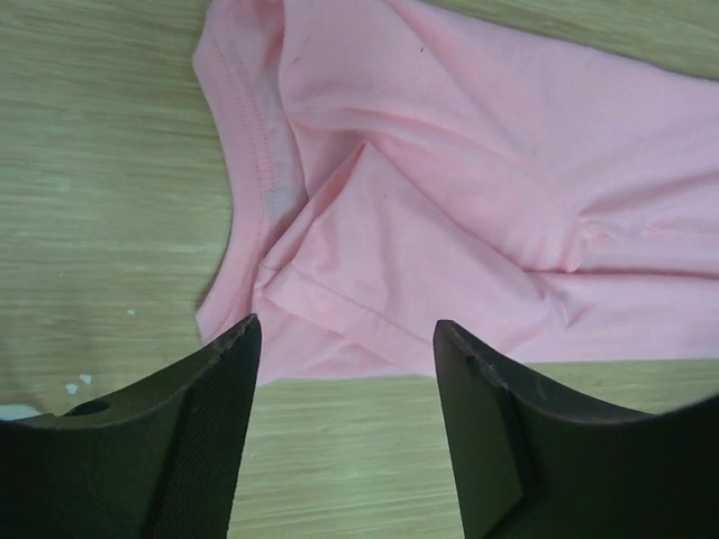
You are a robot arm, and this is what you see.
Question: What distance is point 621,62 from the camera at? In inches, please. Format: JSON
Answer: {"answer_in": 9.5}

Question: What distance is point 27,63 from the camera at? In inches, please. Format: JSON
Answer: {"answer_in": 7.2}

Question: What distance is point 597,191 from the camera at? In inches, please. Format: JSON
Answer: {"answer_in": 10.9}

